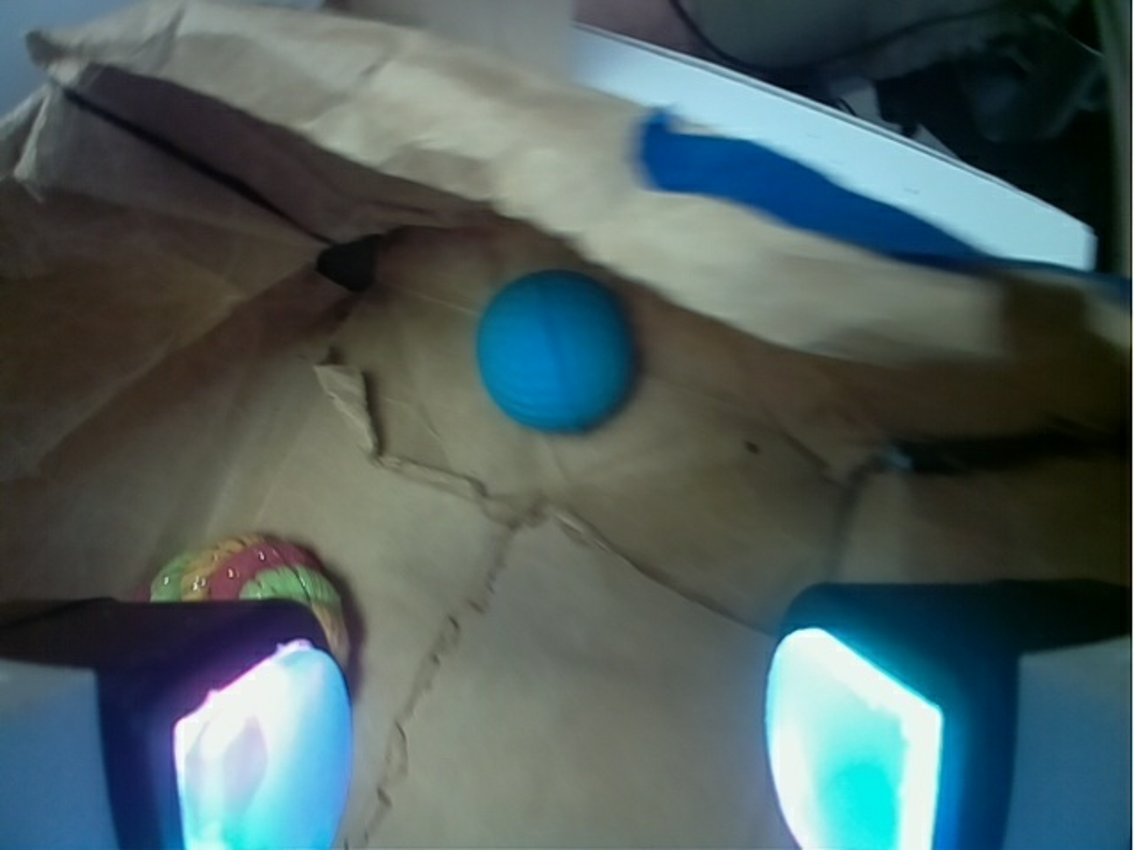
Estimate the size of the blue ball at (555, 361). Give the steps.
Physical size ≈ 3.8 cm
Edge pixels: (555, 271), (555, 431)
Apparent size = 431 − 271 = 160 px
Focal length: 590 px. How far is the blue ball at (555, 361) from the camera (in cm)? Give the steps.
Distance from the camera = focal length × physical size ÷ apparent size = 590 × 3.8 ÷ 160 = 14.0 cm
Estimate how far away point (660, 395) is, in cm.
16.6
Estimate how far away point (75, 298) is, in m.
0.091
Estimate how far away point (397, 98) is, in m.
0.061
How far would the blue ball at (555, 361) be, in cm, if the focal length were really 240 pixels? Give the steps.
Distance from the camera = focal length × physical size ÷ apparent size = 240 × 3.8 ÷ 160 = 5.7 cm
